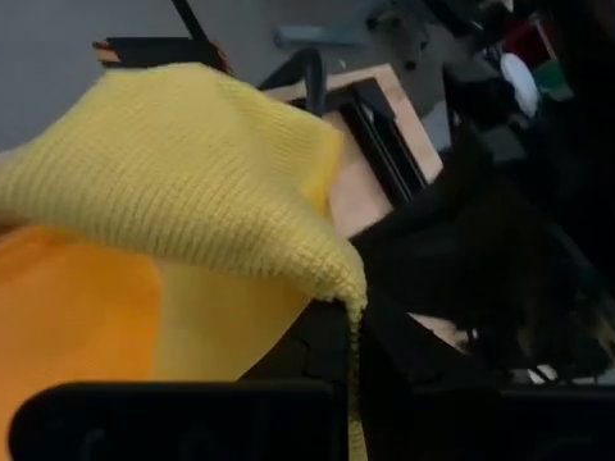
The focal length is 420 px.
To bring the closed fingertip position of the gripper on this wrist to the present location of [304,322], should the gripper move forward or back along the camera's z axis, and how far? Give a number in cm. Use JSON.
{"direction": "back", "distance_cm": 2.9}

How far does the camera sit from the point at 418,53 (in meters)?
3.106

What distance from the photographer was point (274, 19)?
211.8cm

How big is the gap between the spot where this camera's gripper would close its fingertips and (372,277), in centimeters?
4.3

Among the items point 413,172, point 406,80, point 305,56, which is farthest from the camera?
point 406,80

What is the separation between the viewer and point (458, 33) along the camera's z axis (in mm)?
2947

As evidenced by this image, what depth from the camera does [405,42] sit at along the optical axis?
301.9cm

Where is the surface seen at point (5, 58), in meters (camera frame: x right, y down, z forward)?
(-0.795, -0.454, 1.100)

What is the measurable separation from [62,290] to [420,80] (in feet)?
10.218

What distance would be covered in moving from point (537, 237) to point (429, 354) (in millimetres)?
76

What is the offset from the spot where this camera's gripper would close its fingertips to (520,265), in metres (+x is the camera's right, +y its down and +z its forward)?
(0.056, -0.009, 0.021)

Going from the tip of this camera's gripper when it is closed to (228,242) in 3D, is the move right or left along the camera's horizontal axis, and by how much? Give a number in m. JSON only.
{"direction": "left", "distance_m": 0.030}

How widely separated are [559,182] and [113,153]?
0.123 m

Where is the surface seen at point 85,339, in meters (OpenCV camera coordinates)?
(-0.114, 0.056, 0.213)

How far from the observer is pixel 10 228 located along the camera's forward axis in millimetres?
211

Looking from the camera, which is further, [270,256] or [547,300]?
[547,300]

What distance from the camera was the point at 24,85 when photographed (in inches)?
43.67

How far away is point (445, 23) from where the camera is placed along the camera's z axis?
2886mm

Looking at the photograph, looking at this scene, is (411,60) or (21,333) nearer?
(21,333)

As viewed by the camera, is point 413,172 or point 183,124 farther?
point 413,172

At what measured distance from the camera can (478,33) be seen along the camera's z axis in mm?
2892

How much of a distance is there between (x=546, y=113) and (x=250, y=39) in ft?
6.657

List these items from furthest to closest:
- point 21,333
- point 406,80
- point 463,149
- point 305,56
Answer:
point 406,80, point 305,56, point 21,333, point 463,149

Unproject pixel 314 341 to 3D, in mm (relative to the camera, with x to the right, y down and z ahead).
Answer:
(1, 19, 71)

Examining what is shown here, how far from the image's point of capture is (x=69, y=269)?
8.63 inches

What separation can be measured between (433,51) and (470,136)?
11.686 feet

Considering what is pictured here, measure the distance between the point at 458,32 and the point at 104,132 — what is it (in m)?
3.341
